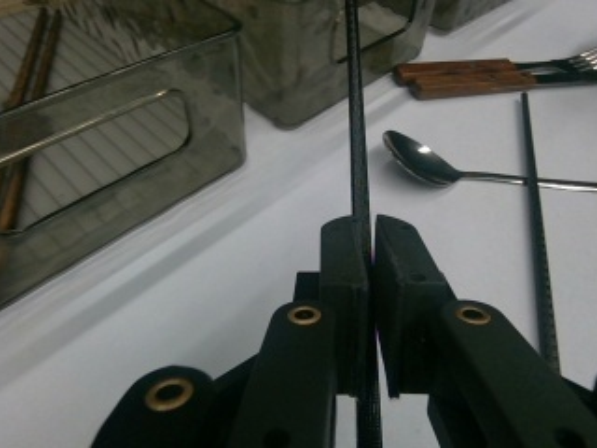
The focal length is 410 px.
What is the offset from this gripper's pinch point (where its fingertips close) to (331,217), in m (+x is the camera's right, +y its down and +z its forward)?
(-0.001, -0.011, 0.097)

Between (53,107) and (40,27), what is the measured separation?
0.225 m

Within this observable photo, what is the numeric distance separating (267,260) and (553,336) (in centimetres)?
13.2

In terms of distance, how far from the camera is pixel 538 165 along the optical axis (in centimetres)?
24.1

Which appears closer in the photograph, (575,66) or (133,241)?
(133,241)

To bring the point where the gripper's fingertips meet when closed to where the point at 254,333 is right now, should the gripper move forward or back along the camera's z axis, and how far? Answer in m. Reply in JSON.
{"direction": "forward", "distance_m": 0.057}

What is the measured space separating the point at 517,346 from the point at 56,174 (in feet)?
0.745

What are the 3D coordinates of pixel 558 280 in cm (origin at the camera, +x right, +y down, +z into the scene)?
(12.8, 2.8, 18.9)

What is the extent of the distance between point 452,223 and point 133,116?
194 millimetres

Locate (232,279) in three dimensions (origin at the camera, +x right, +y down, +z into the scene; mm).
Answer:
(-29, 25, 185)

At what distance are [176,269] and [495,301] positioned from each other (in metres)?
0.147

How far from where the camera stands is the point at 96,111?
0.148 metres

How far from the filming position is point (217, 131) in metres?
0.198

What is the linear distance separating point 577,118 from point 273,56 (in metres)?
0.220

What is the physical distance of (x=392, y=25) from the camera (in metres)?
0.267

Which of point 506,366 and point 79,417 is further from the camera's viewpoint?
point 79,417

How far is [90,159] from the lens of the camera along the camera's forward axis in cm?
22.5

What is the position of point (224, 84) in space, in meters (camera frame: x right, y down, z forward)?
(-0.033, -0.062, 0.183)

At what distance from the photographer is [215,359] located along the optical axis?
0.162 metres

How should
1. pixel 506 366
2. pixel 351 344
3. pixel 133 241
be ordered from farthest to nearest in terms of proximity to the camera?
pixel 133 241, pixel 351 344, pixel 506 366

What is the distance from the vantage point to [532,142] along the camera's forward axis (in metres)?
0.246

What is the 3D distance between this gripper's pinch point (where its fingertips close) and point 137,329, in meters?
0.107

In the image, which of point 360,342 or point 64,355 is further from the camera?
point 64,355

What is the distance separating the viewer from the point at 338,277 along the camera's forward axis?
79 mm

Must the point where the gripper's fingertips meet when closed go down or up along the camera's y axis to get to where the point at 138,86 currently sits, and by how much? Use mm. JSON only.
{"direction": "up", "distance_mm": 58}

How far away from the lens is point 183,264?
0.621 feet

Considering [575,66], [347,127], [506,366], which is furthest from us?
[575,66]
